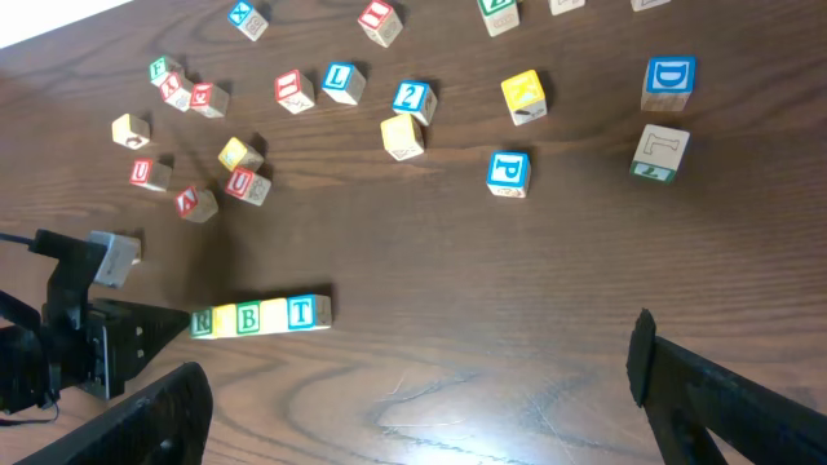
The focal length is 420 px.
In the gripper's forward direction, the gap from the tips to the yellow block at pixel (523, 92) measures 29.8 centimetres.
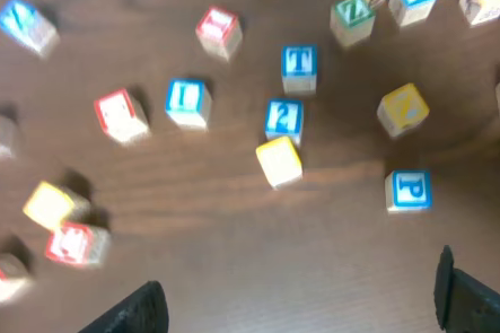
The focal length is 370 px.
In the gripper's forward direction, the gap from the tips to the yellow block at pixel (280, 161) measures 20.7 centimetres.
